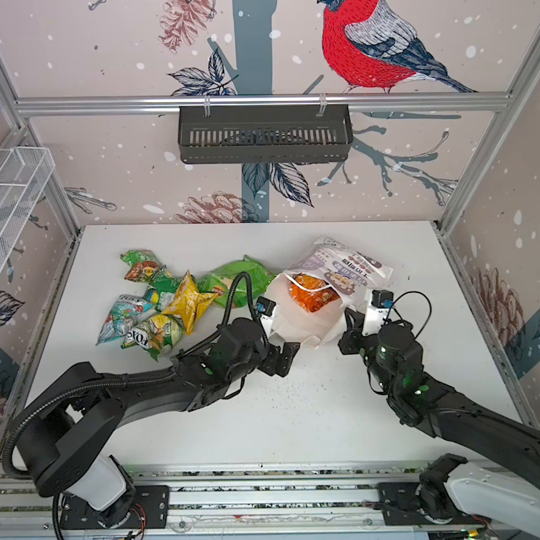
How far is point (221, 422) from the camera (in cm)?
85.5
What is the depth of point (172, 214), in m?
1.237
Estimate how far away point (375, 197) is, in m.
1.202
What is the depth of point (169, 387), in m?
0.563
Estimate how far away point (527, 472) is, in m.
0.476
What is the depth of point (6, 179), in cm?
88.8
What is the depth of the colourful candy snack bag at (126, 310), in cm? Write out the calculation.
Endpoints: (99, 336), (153, 285)
True span ≈ 18.1 cm
Span in the image = sqrt((153 - 99)^2 + (336 - 285)^2) = 74 px
Focal length ≈ 390 px
Distance from the camera = focal length * true span / span in the image = 390 * 18.1 / 74 = 95.4 cm
